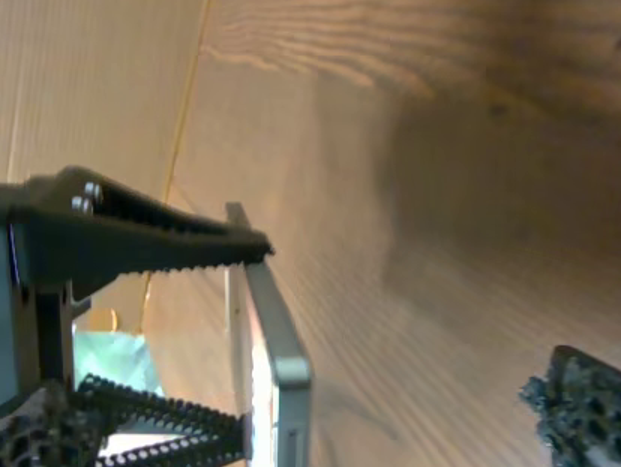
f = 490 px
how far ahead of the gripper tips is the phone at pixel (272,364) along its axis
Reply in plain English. That'd be 1.6 centimetres.
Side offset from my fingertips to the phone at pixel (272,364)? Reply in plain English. Best guess: 0.4 centimetres left.
